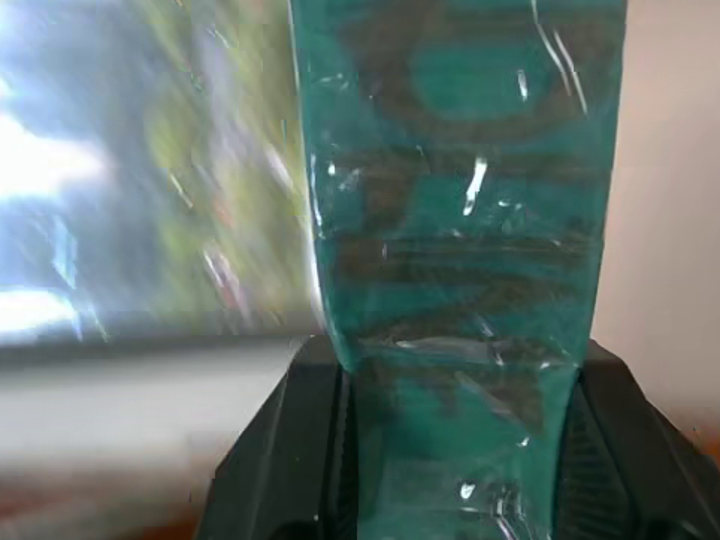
What's the distance from my viewpoint to the spot at x=517, y=476 in cm? -> 8.2 centimetres
how far is the spot at x=517, y=476 from the spot at x=563, y=425 in real life
[cm] -> 1.1 centimetres
What's the depth to the spot at x=463, y=90 in cm? -> 7.1 centimetres
Depth estimate for the spot at x=508, y=51, please. [cm] -> 7.0 centimetres
